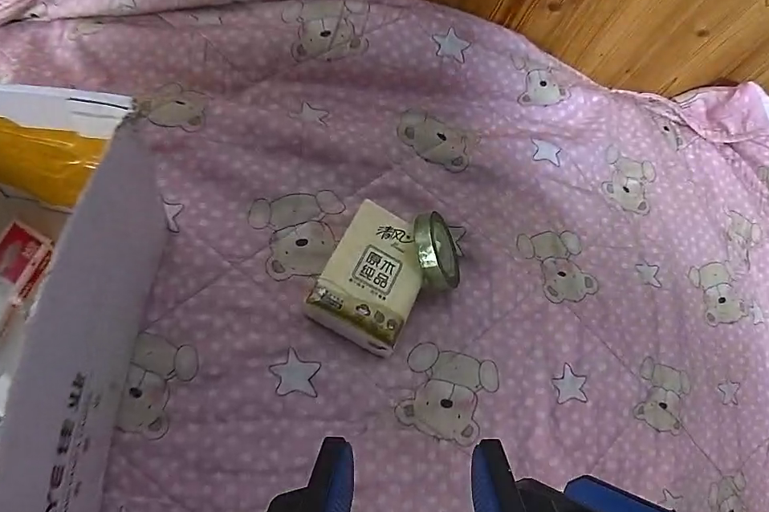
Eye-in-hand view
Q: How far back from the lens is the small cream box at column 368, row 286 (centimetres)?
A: 26.8
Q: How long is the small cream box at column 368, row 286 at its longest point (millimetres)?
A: 77
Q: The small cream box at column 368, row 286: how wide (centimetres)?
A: 5.2
